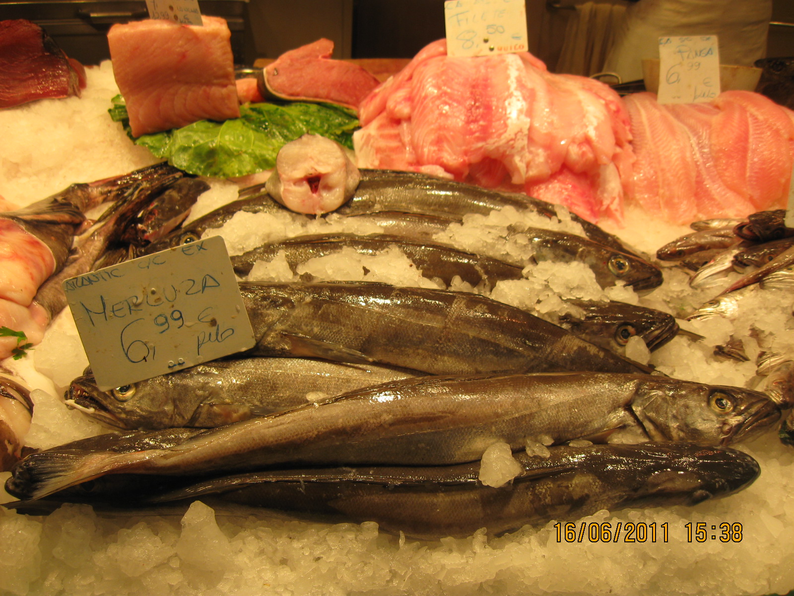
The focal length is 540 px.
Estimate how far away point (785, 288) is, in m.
0.43
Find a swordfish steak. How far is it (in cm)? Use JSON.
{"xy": [174, 73], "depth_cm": 64.5}
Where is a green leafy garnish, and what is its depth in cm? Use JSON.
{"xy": [241, 136], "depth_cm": 67.2}
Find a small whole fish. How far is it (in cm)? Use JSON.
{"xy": [418, 428], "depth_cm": 31.9}
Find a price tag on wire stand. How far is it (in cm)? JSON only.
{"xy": [159, 312], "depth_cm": 32.1}
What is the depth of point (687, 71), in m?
0.70
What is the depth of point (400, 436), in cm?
31.8
